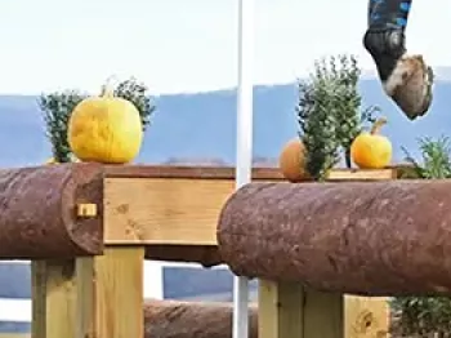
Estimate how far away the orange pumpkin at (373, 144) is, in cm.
1087.5
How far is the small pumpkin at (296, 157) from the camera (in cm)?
1071.1
